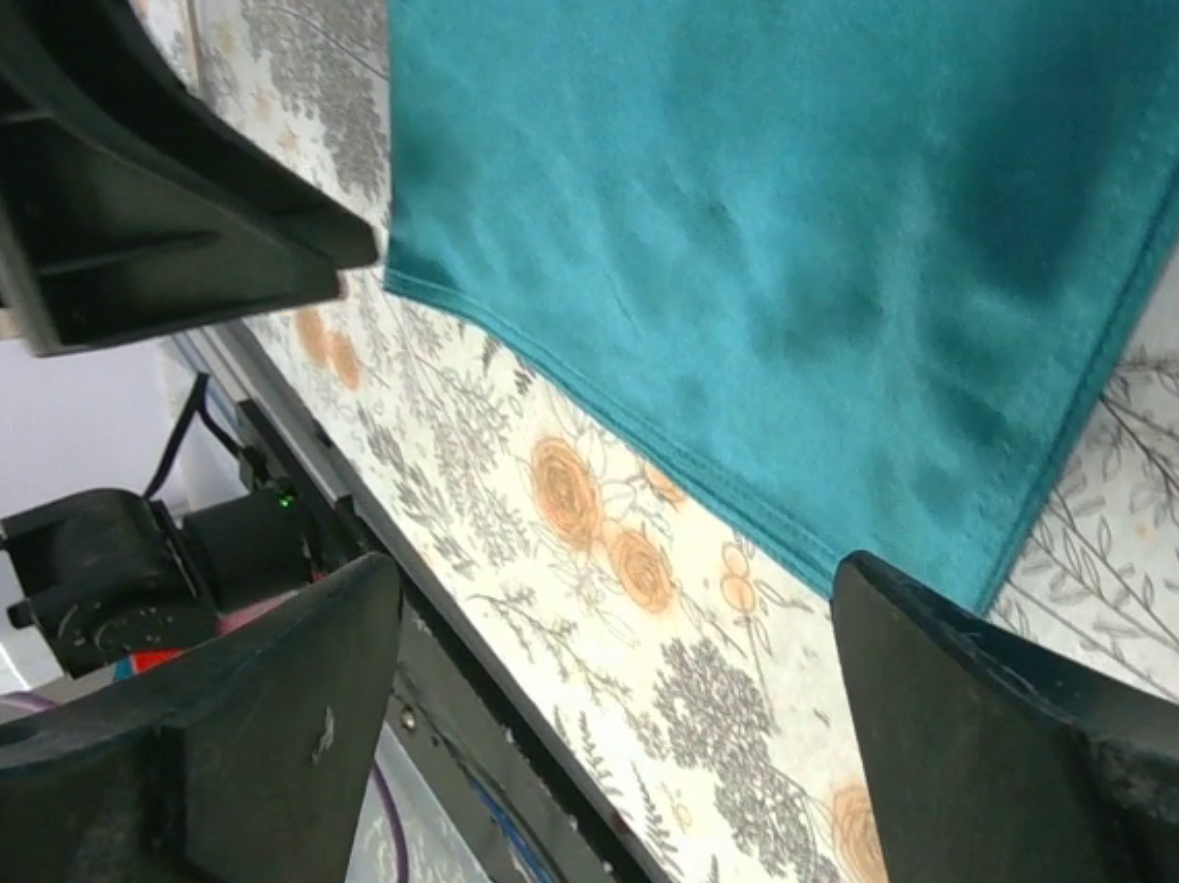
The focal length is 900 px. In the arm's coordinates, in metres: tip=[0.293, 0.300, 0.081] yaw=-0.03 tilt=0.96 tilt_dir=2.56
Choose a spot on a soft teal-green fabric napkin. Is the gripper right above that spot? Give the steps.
Soft teal-green fabric napkin: at (797, 180)
Going straight down, the gripper lands at: (878, 454)
Gap right in the image ≈ -0.029 m
Gap up in the image ≈ 0.053 m
Image right, in the arm's axes = (cos(yaw), sin(yaw)) = (cos(-0.03), sin(-0.03)) = (1.000, -0.030)
Image up, in the arm's axes = (-sin(yaw), cos(yaw)) = (0.030, 1.000)
Move = gap right * image right + gap up * image up = -0.029 * (1.000, -0.030) + 0.053 * (0.030, 1.000) = (-0.027, 0.054) m
New position = tip + move = (0.293, 0.300) + (-0.027, 0.054) = (0.266, 0.354) m
Length of the move = sqrt((-0.027)^2 + 0.054^2) = 0.060 m
Lined up (within 0.02 m)? 0.060 >= 0.02, so no
